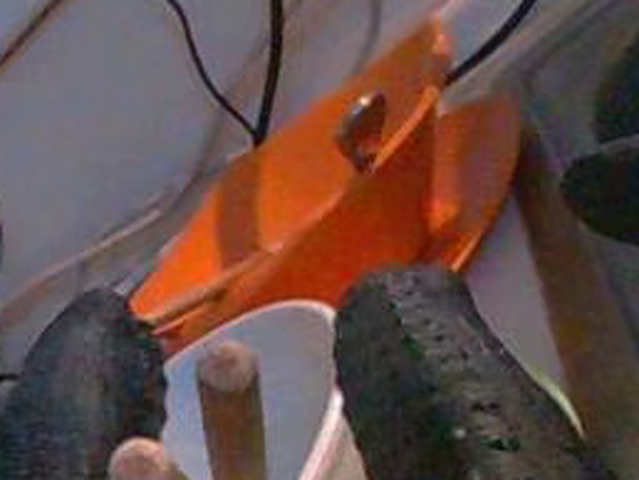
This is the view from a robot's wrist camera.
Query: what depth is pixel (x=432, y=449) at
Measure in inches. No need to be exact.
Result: 3 inches
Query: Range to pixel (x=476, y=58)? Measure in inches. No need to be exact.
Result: 23 inches
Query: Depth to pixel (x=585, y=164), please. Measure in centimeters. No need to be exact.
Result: 19 centimeters
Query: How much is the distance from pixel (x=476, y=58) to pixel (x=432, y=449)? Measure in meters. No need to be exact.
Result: 0.53 meters
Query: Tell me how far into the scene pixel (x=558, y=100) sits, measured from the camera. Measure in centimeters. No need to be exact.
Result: 47 centimeters
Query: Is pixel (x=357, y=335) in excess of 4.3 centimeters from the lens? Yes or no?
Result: yes
